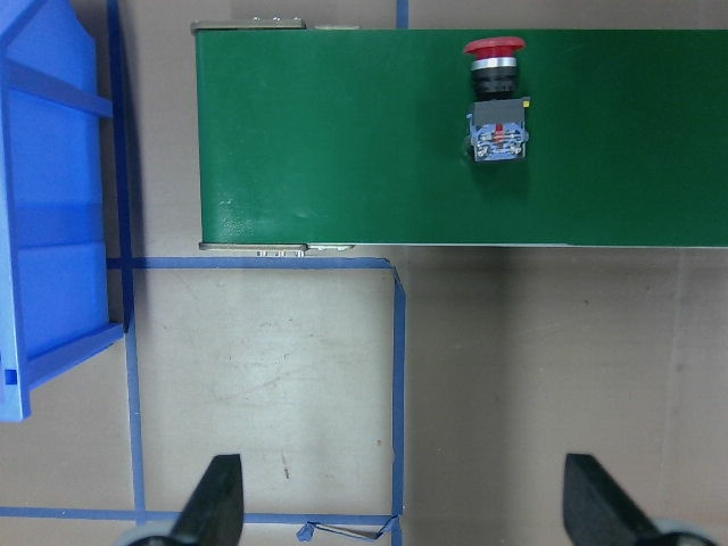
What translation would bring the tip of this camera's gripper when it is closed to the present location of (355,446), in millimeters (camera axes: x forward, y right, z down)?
(320, -24, 101)

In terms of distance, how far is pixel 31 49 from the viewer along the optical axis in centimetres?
34.8

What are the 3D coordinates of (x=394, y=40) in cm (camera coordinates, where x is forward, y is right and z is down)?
(36.8, 1.8, -16.2)

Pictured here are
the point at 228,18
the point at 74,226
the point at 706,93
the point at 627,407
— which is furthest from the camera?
the point at 627,407

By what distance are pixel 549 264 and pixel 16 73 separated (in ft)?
1.359

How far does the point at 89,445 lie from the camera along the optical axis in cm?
48.7

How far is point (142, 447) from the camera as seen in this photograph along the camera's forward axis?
48.7 centimetres

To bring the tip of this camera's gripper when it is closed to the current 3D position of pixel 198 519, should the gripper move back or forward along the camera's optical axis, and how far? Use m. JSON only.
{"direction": "back", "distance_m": 0.049}

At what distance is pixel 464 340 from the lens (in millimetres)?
465

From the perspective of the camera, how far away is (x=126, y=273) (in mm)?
466

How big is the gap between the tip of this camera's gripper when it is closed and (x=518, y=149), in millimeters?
253

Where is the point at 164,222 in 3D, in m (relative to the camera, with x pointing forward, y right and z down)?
(0.459, -0.179, -0.043)

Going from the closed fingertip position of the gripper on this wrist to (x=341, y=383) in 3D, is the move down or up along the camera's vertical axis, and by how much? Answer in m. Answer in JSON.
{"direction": "down", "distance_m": 0.042}

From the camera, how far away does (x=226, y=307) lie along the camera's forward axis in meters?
0.467

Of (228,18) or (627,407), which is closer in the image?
(228,18)

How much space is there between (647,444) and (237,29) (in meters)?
0.485

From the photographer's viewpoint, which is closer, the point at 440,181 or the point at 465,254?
the point at 440,181

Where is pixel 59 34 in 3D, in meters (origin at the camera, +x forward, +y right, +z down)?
(0.383, -0.226, -0.174)

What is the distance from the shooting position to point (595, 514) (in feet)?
0.412

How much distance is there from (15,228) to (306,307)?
0.223m

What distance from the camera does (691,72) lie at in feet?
1.202

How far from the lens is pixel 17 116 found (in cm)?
33.8

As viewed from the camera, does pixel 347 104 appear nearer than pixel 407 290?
Yes

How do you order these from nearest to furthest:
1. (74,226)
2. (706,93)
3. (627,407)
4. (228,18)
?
(706,93)
(74,226)
(228,18)
(627,407)

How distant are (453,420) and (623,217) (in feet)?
0.738

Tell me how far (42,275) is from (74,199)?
0.235ft

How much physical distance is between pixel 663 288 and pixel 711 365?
3.29 inches
